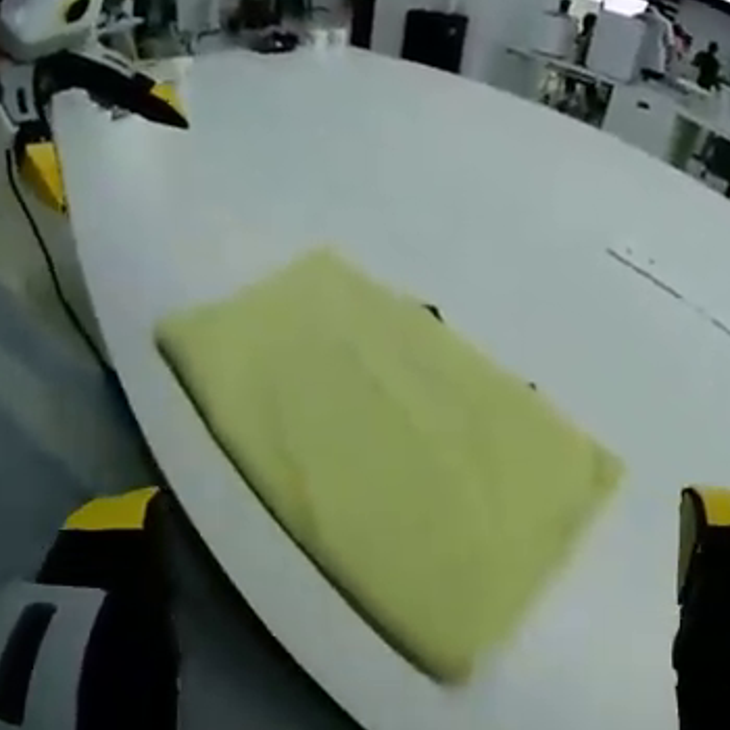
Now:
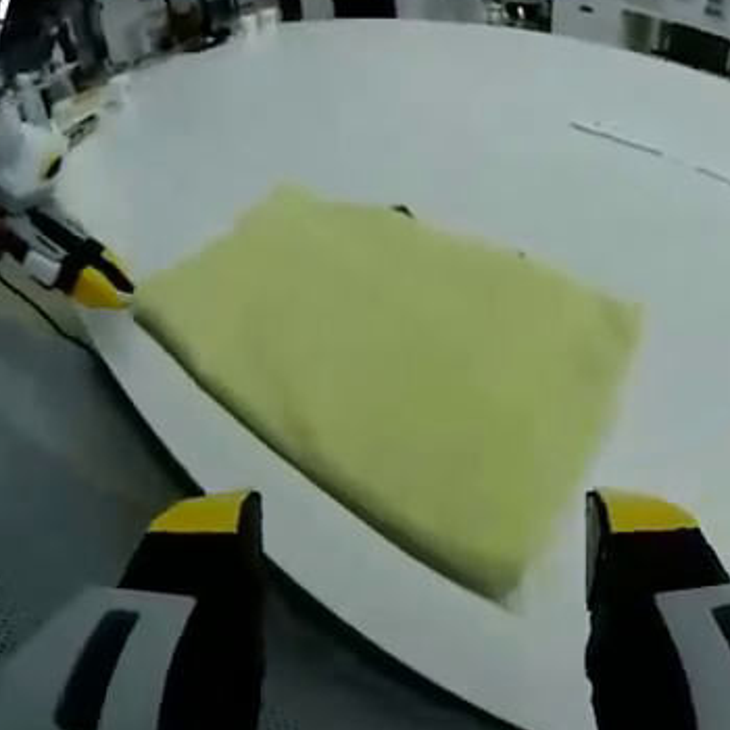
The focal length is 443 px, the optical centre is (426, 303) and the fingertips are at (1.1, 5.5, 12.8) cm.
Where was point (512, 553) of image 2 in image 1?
[461, 650]
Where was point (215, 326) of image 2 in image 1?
[233, 378]
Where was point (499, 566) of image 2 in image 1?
[450, 657]
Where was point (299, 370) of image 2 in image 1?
[307, 448]
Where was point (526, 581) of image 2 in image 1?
[472, 677]
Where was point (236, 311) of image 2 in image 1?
[257, 373]
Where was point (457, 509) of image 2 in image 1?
[420, 600]
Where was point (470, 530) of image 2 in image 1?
[432, 626]
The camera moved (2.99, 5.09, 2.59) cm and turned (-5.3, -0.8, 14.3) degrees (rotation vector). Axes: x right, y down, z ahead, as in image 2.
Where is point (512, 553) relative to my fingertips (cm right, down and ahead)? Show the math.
Same point in image 1: (461, 650)
Lens distortion: too large to triangulate
Depth by eye ≈ 18.5 cm
Right of the camera ≈ 4.1 cm
Down from the camera ≈ 12.0 cm
From the fingertips = (right, down, depth) - fingertips = (4.1, 12.0, 18.5) - (1.1, 5.5, 12.8) = (3.0, 6.5, 5.7) cm
Between the fingers? no
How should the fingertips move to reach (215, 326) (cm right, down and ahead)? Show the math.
Same point in image 1: (233, 378)
Lens distortion: too large to triangulate
Depth by eye ≈ 30.4 cm
Right of the camera ≈ -15.7 cm
Down from the camera ≈ 1.7 cm
From the fingertips = (right, down, depth) - fingertips = (-15.7, 1.7, 30.4) - (1.1, 5.5, 12.8) = (-16.8, -3.8, 17.6) cm
Between the fingers? no
